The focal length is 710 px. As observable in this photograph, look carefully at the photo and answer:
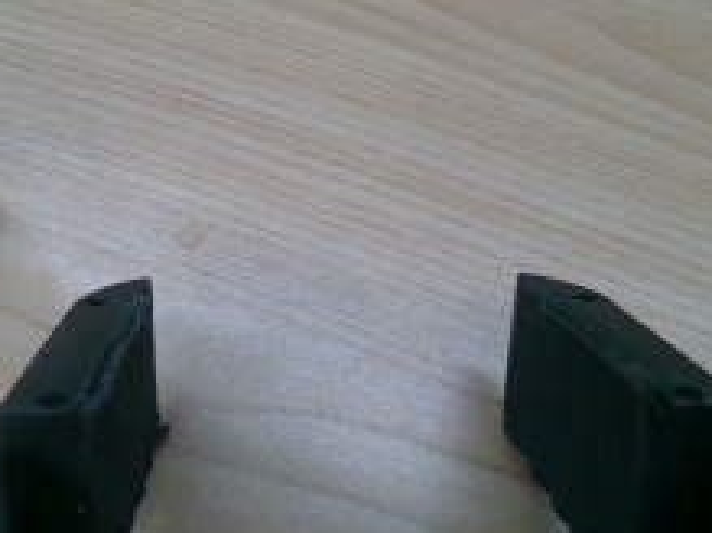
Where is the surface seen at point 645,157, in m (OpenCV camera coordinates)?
(0.055, -0.021, 0.142)

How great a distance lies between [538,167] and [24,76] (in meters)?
0.105

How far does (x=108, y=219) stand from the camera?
0.123 m

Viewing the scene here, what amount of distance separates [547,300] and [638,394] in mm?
20

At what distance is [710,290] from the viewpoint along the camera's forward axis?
5.00 inches

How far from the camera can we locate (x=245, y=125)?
138mm

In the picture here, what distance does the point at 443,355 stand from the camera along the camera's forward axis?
0.115 m

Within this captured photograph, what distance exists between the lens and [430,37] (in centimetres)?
15.6

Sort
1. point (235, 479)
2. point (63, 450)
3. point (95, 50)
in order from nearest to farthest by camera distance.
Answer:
point (63, 450)
point (235, 479)
point (95, 50)

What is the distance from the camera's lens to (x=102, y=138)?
5.23 inches

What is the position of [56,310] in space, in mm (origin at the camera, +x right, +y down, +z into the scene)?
(-50, 7, 112)

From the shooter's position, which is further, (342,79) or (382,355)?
(342,79)

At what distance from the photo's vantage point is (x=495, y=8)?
0.534 feet

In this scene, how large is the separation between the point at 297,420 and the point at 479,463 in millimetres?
28

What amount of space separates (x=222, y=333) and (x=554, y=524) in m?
0.057

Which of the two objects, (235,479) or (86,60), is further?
(86,60)

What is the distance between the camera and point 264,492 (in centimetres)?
10.0

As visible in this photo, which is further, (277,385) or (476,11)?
(476,11)

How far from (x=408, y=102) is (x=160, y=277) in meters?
0.062

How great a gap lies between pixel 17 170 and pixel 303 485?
0.260 ft

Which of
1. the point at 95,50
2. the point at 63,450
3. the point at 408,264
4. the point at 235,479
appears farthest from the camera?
the point at 95,50

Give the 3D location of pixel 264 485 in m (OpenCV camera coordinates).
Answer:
(-0.013, 0.032, 0.101)

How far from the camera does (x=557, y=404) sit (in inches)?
3.28
